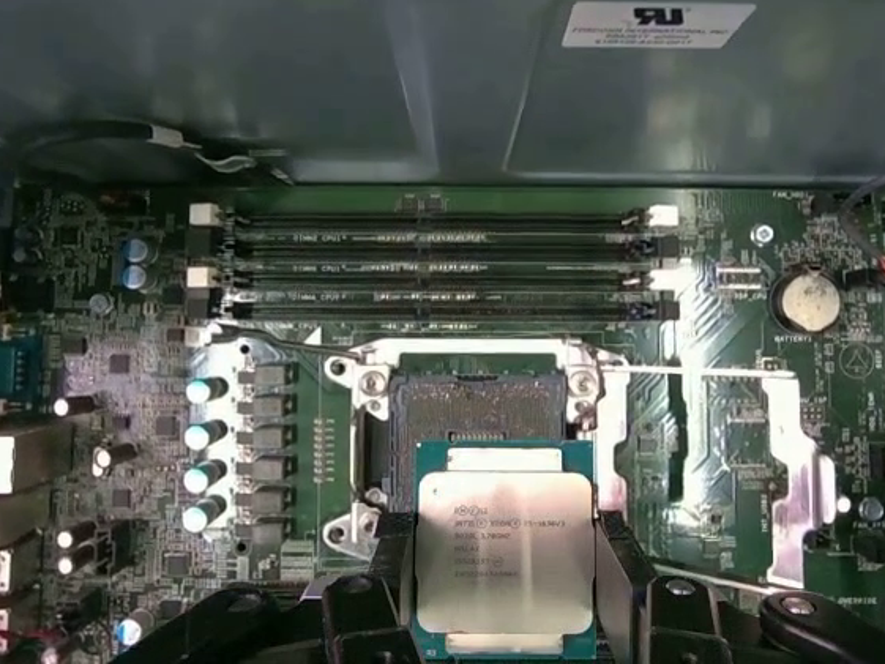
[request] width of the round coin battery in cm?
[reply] 2.3
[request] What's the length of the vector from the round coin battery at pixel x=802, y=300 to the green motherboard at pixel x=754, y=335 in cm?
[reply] 1.9
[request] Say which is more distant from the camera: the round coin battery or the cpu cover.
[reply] round coin battery
